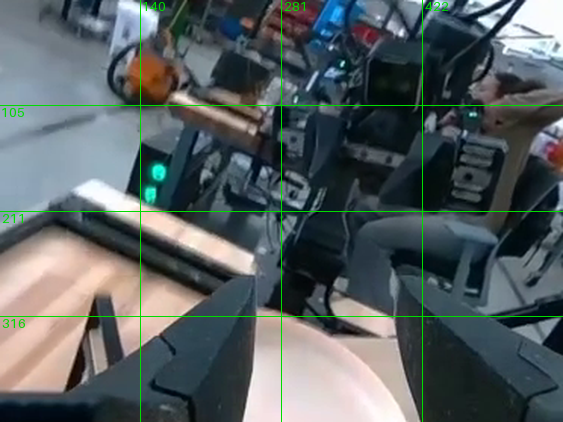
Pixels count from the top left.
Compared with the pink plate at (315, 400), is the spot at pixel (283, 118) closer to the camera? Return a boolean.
false
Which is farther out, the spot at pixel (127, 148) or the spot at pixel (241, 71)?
spot at pixel (127, 148)
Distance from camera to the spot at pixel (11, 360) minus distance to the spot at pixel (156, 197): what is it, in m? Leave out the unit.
-1.68
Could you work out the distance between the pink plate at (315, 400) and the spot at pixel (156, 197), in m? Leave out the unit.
1.91
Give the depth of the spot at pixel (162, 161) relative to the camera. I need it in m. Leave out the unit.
2.19
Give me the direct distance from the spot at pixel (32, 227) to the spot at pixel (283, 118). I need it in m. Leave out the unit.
0.45
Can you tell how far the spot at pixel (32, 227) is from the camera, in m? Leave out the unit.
0.68
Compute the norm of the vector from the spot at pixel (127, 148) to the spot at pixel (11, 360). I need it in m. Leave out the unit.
3.14
